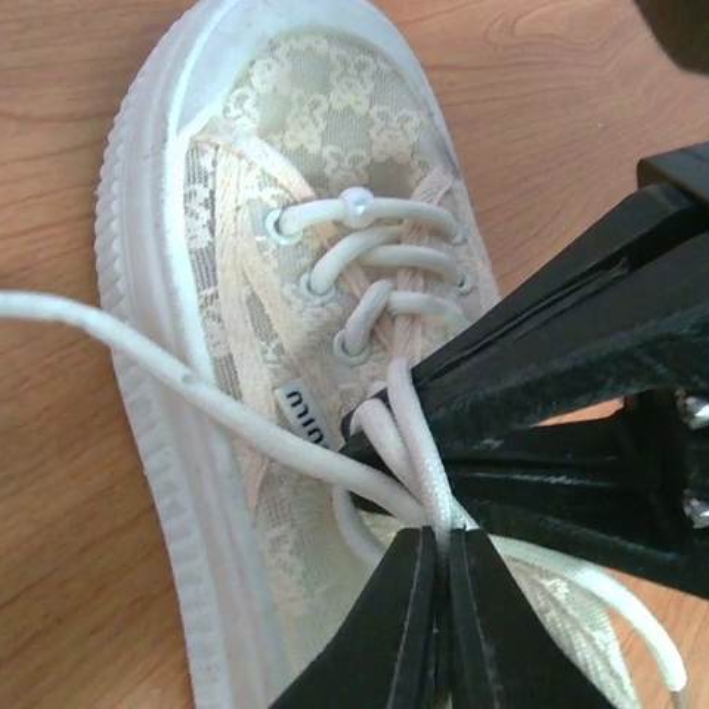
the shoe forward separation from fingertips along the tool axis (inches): 2.2
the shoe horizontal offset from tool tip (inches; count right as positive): -1.3
